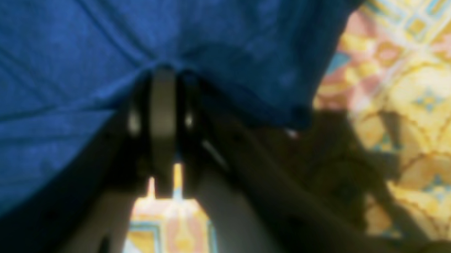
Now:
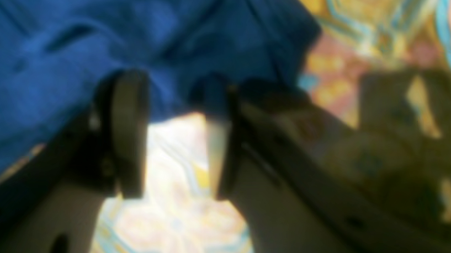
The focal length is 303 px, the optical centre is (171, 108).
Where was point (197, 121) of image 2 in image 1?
hidden
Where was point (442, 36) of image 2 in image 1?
out of view
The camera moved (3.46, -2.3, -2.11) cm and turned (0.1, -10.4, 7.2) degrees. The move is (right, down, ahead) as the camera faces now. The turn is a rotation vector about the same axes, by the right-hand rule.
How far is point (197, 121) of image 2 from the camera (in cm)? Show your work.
Same point in image 1: hidden, so can't triangulate
Depth ≈ 17.3 cm
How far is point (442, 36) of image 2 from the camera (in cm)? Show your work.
Same point in image 1: out of view, so can't triangulate
Depth ≈ 13.3 cm
